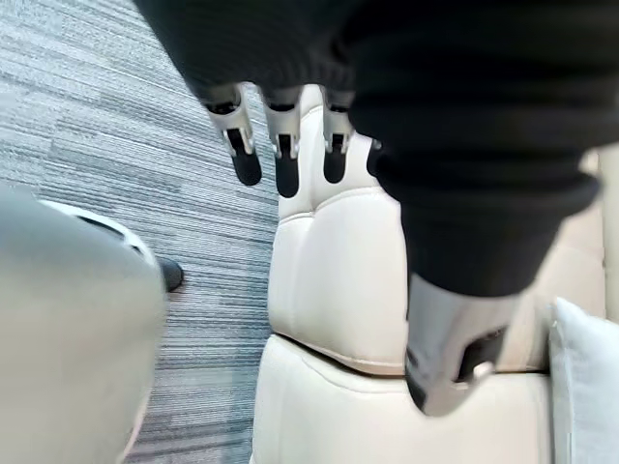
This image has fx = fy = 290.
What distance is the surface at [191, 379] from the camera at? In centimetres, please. That's 57.2 centimetres.
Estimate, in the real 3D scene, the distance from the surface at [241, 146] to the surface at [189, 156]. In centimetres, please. That's roughly 53.3 centimetres.
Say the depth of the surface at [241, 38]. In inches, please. Roughly 2.6 inches from the viewpoint.
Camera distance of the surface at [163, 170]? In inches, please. Its depth is about 23.4 inches.
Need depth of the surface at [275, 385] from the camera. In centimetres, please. Roughly 46.1 centimetres.
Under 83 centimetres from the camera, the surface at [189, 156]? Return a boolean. true
